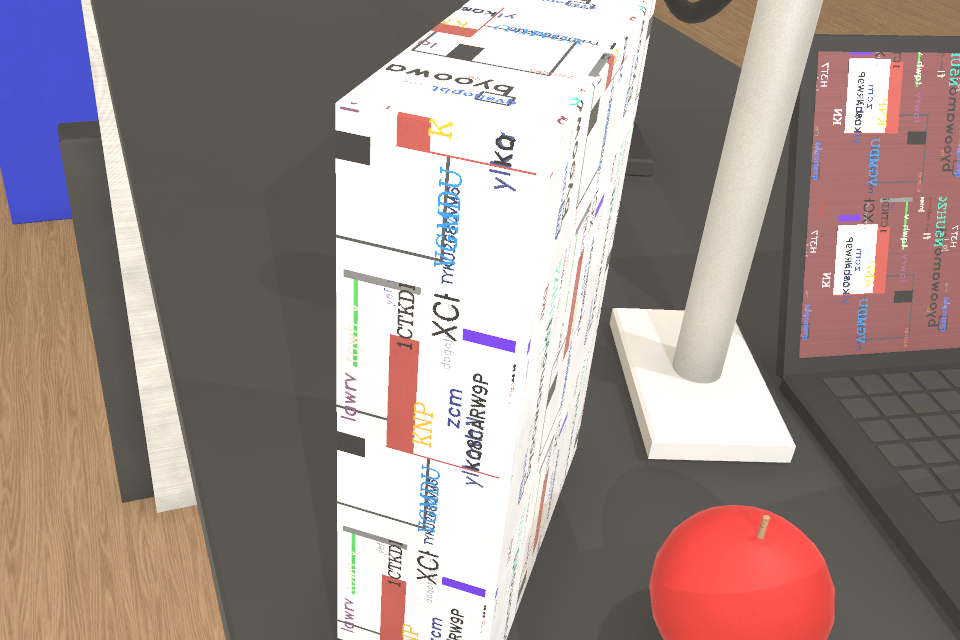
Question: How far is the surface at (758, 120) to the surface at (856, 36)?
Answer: 0.12 m

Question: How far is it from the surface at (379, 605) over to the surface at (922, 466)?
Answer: 0.30 m

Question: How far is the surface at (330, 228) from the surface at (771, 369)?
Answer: 0.31 m

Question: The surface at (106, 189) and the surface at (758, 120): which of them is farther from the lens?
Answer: The surface at (106, 189)

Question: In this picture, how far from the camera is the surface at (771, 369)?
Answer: 0.57 m

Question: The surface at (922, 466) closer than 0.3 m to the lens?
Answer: No

